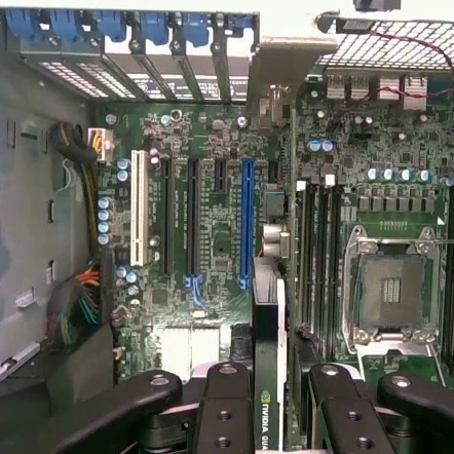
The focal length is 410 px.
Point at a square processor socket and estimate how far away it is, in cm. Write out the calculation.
Position in the image: (391, 278)
Edge pixels: (391, 255), (391, 327)
Apparent size = 327 - 255 = 72 px
Physical size ≈ 5.7 cm
Depth = focal length · physical size / apparent size = 410 · 5.7 / 72 = 32.5 cm
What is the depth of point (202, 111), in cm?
31.0
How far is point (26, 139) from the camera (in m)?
0.222
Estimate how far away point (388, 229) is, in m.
0.318
